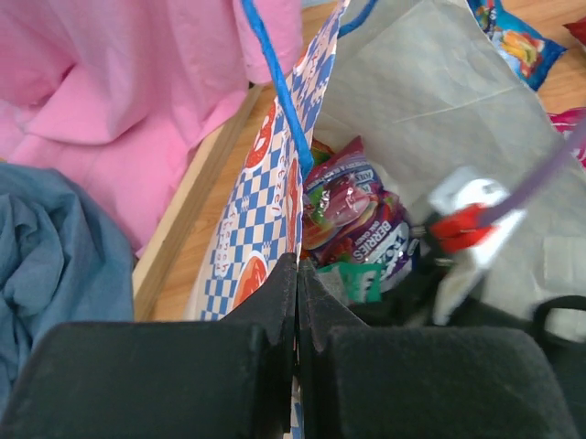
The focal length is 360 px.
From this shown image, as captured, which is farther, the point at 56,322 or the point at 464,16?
the point at 56,322

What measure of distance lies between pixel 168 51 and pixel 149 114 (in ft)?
0.42

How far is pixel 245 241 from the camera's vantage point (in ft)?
0.64

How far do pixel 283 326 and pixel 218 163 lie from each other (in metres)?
0.42

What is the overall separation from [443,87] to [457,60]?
0.071 ft

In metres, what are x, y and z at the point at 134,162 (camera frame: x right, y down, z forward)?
(-0.225, -0.083, 0.485)

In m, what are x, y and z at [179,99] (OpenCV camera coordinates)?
(-0.154, -0.160, 0.459)

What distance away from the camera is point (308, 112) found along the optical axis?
167mm

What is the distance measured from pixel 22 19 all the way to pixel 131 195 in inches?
8.58

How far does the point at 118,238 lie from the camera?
1.389 ft

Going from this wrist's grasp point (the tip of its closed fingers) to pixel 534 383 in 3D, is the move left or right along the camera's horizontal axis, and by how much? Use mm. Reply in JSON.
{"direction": "right", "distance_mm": 22}

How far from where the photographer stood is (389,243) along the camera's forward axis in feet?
1.26

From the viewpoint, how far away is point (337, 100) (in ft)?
1.05

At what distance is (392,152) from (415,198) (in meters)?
0.06

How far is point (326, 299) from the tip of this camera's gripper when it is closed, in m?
0.05

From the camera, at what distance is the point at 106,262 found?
423 millimetres

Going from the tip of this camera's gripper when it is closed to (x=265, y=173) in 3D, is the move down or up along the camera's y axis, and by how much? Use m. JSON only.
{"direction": "up", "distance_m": 0.046}

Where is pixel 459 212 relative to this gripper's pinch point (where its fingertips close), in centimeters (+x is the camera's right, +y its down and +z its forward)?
(8.0, -2.3, 2.6)

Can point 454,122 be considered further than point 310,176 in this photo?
No

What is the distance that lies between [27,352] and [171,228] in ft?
0.65

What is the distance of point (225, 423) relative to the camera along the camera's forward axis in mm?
30

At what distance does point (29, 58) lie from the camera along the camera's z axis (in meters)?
0.44

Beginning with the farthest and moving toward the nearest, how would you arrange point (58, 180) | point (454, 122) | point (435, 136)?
1. point (58, 180)
2. point (435, 136)
3. point (454, 122)

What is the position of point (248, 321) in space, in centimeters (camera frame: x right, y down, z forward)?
(-1.1, 2.2, 8.0)

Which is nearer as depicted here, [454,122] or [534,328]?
[534,328]

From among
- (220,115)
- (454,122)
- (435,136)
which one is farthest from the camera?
(220,115)

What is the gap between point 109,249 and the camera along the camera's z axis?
1.375 ft
